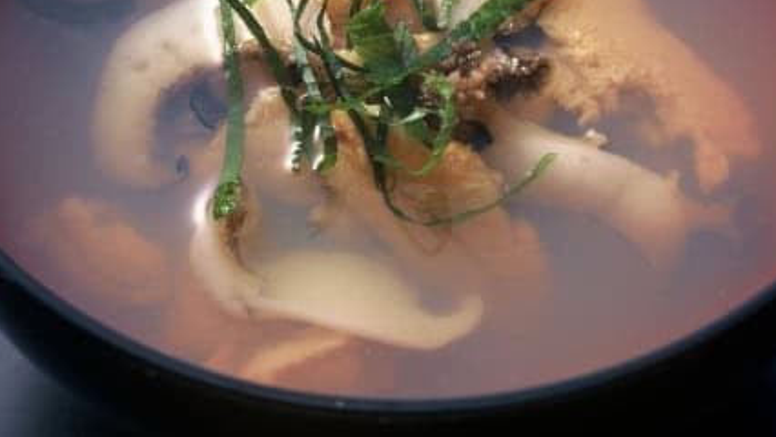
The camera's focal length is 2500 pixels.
| the soup z distance from camera | 26.0 cm |
